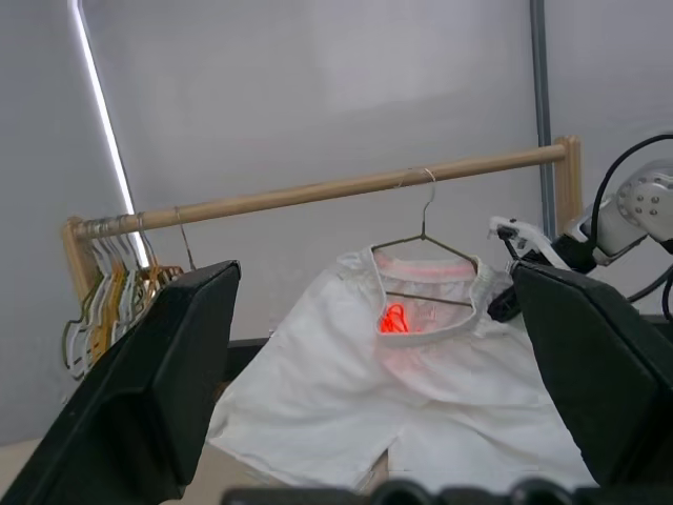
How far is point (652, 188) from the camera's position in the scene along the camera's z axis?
349 millimetres

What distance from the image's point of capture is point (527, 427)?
0.439m

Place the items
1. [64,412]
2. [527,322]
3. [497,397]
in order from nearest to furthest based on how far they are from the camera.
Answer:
[64,412] < [527,322] < [497,397]

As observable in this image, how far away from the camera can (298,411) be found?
506 mm

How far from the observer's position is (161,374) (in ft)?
0.207

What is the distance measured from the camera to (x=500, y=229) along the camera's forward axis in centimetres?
46.7

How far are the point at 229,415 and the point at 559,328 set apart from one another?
1.624 ft

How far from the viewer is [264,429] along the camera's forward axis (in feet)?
1.646

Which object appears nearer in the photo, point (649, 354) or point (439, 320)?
point (649, 354)

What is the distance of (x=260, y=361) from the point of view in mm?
537

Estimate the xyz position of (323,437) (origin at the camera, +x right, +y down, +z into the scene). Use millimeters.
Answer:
(-15, 218, 492)

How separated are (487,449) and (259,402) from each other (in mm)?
266

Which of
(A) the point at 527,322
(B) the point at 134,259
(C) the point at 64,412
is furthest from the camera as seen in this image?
(B) the point at 134,259

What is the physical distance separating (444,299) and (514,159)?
9.54 inches

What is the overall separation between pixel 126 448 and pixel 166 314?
0.072 feet

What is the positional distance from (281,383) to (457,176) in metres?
0.382

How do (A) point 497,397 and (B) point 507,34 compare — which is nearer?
(A) point 497,397

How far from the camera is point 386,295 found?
53.8 centimetres

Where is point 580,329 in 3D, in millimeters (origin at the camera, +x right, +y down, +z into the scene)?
(46, 14, 78)

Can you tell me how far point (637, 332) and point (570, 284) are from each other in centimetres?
1.7

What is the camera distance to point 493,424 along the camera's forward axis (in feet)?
1.477

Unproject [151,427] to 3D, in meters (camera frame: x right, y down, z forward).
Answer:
(-0.029, 0.027, 0.065)

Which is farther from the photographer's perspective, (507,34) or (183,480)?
(507,34)
